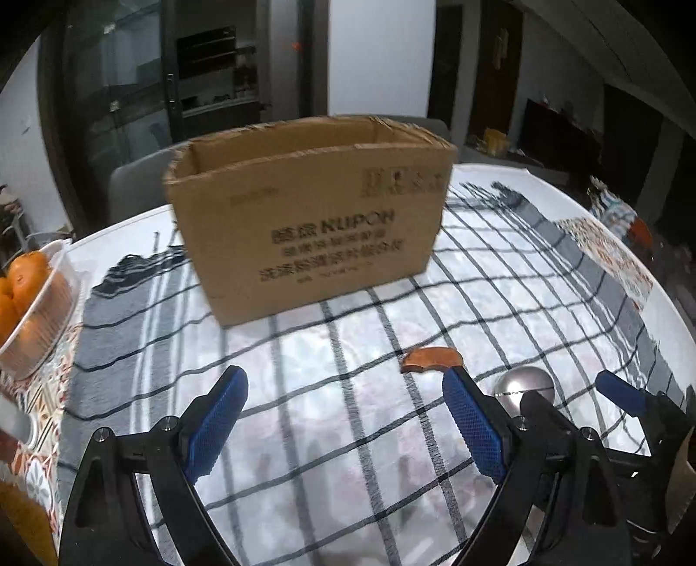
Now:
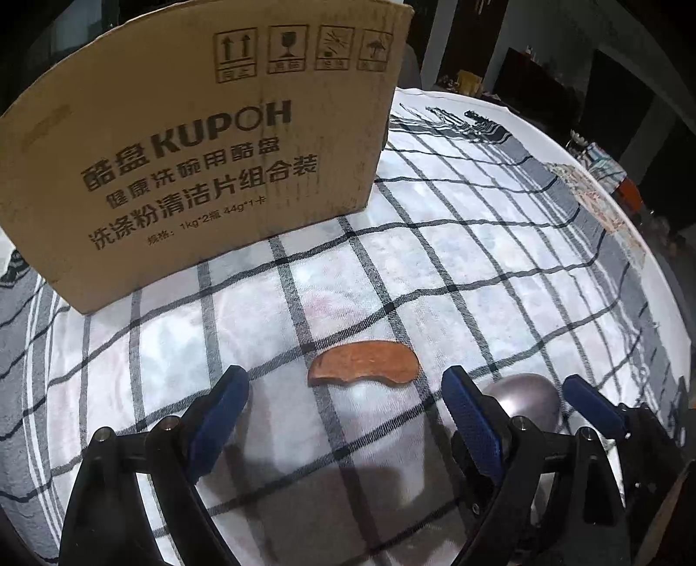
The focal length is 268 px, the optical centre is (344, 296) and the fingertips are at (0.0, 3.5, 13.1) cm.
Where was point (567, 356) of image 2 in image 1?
[563, 364]
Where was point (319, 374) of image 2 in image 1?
[407, 363]
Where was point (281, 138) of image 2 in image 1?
[386, 230]
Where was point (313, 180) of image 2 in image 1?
[399, 254]
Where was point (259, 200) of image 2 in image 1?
[367, 264]
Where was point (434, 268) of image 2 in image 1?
[469, 309]
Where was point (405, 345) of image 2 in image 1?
[455, 350]
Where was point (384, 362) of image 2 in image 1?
[443, 358]
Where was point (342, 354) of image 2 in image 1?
[419, 353]
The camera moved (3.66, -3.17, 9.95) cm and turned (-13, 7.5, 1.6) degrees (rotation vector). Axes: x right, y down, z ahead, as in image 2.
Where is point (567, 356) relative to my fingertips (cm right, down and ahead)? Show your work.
Match in image 1: (563, 364)
Lens distortion: too large to triangulate
Estimated depth ~ 15.0 cm
Right of the camera ~ 17.3 cm
Down from the camera ~ 4.7 cm
Offset = (right, down, depth) - fingertips = (17.3, 4.7, 15.0) - (0.0, 3.5, 13.1) = (17.3, 1.2, 1.9) cm
Would closing now pinch that exact spot? no
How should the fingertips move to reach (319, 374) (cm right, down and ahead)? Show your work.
Match in image 1: (407, 363)
Lens distortion: small
Without the rotation = (407, 363) rotated by (13, -7.5, -1.6) degrees = (370, 299)
Disparity in y = 299 - 374 = -75 px
Pixels from centre = 299 - 296 = 3 px
Depth = (focal length * move down - pixels from centre * move ahead) / disparity = (268 * (-3.17) - 3 * 9.95) / (-75) = (-849.56 - 29.85) / (-75) = -879.41 / (-75) = 11.7 cm
Right of the camera = (x - centre x) * depth / focal length = (319 - 344) * 11.7 / 268 = -1.1 cm
Down from the camera = (y - centre y) * depth / focal length = (374 - 296) * 11.7 / 268 = 3.4 cm
Offset = (right, down, depth) - fingertips = (-1.1, 3.4, 11.7) - (0.0, 3.5, 13.1) = (-1.1, -0.1, -1.4) cm
Would closing now pinch that exact spot? yes
